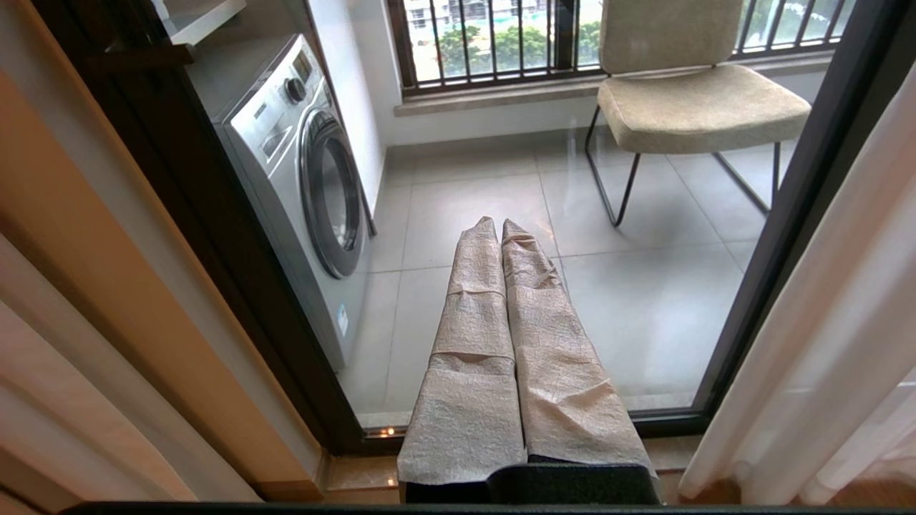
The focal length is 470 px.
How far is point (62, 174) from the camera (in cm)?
53.2
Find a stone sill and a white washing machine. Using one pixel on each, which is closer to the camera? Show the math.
Stone sill: pixel (513, 97), depth ≈ 185.2 cm
White washing machine: pixel (259, 81), depth ≈ 93.3 cm
Compare the depths: 93.3 < 185.2
Answer: white washing machine
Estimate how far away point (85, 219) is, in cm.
57.1
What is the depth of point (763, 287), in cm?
78.7
